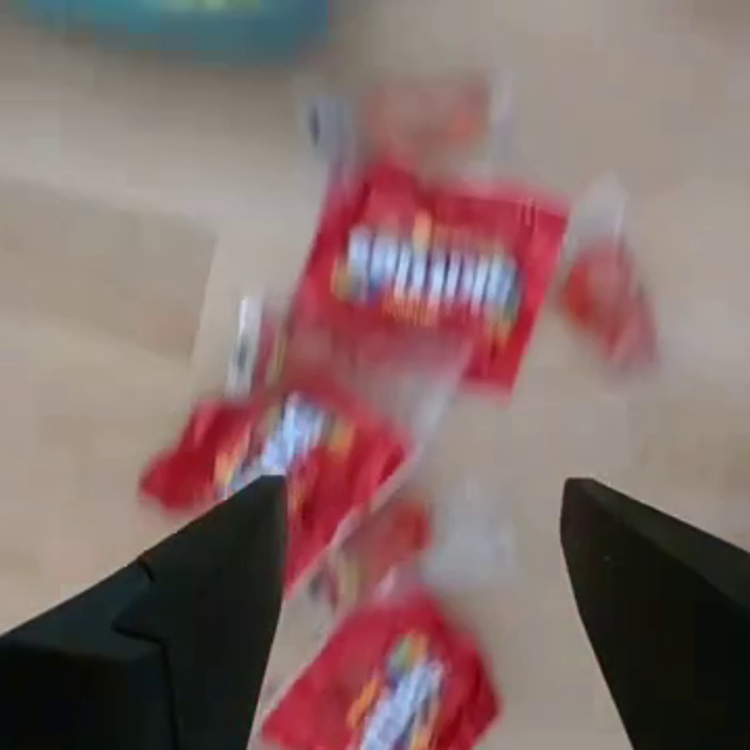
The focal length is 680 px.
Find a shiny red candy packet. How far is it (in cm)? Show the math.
Pixel: (436, 251)
Edges: (319, 225), (541, 301)
Span in the image = √((541 − 319)² + (301 − 225)²) = 235 px
Actual span ≈ 8.0 cm
Distance = focal length × actual span / span in the image = 680 × 8.0 / 235 = 23.1 cm
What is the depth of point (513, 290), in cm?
22.7
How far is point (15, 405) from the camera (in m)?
0.24
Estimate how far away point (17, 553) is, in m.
0.25
